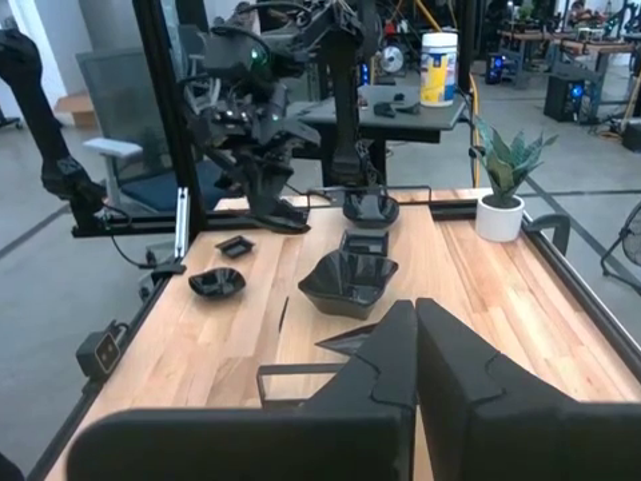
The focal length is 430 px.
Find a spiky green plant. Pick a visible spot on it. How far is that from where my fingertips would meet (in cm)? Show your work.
Where the fingertips would meet: at (415, 317), depth ≈ 10.9 cm
Spiky green plant: at (509, 162), depth ≈ 82.6 cm
Ahead = object depth - fingertip depth = 82.6 - 10.9 = 71.7 cm
Right of the fingertips ≈ 25.0 cm
Down from the fingertips ≈ -17.4 cm
Distance = √(ahead² + right² + down²) = √(71.7² + 25.0² + (-17.4)²) = 77.9 cm
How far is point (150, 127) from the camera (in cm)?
201.7
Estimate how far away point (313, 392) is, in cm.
38.0
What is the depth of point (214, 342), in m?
0.656
